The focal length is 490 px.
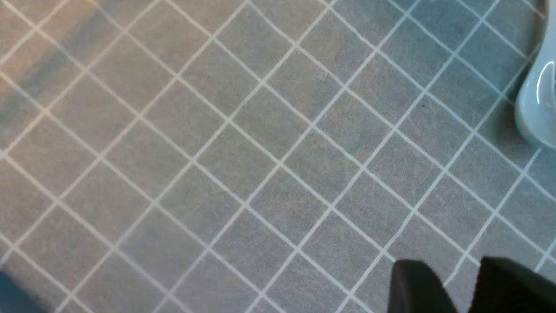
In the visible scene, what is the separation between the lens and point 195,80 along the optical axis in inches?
13.75

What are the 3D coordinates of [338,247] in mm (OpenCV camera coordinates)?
(42, 64, 341)

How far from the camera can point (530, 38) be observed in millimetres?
393

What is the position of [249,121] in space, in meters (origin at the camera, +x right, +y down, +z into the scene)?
(-0.020, -0.025, 0.349)

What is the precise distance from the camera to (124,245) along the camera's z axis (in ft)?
1.056

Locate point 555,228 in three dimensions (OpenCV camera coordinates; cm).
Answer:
(20.6, 5.3, 36.4)

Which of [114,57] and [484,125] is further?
[484,125]

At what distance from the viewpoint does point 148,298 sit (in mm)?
318

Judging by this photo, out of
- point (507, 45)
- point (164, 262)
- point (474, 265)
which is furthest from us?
point (507, 45)

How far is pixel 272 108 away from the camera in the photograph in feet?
1.159

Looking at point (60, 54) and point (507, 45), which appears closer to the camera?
point (60, 54)

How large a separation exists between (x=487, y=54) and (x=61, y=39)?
31.7 centimetres

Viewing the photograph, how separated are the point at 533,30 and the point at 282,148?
226 millimetres

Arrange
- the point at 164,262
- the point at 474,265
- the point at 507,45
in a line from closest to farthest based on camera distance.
the point at 164,262, the point at 474,265, the point at 507,45

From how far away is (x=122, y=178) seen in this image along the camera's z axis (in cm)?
33.0

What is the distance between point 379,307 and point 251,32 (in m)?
0.217

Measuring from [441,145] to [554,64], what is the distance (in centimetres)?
10.8

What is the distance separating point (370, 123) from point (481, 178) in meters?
0.093

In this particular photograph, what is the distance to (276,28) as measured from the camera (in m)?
0.365

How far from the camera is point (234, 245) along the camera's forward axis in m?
0.332

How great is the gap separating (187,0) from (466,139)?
0.758ft

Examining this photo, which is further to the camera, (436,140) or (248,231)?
(436,140)

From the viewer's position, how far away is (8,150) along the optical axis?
32.4 cm
